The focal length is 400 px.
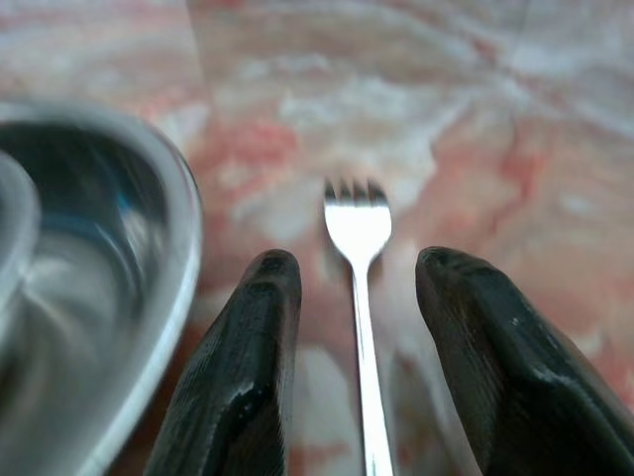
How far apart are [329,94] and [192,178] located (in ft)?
0.527

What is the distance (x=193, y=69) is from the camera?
285 millimetres

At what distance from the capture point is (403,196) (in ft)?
0.578

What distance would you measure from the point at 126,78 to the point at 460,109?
223mm

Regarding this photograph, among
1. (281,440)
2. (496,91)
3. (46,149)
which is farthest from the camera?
(496,91)

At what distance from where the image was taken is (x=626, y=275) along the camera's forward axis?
0.142 m

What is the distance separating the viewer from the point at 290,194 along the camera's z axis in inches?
7.06

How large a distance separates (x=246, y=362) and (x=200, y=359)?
0.010 metres

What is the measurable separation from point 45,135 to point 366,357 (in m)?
0.130

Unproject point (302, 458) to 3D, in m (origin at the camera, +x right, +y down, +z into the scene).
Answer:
(-0.003, 0.058, 0.102)

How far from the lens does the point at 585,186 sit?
7.06 inches

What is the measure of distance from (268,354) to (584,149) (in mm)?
210

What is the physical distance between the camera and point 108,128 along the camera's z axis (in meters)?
0.133

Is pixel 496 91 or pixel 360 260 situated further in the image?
pixel 496 91

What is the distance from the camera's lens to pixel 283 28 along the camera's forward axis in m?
0.348

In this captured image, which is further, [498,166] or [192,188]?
[498,166]

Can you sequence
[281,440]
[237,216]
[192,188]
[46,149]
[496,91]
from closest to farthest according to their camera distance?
[281,440]
[192,188]
[46,149]
[237,216]
[496,91]

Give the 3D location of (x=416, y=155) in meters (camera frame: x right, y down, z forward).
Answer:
(0.051, -0.040, 0.200)

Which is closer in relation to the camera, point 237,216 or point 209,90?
point 237,216

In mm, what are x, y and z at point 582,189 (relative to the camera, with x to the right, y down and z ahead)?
(120, -20, 178)

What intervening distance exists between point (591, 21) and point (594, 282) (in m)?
0.322

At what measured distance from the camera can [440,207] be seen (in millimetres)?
171

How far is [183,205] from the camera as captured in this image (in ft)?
0.342
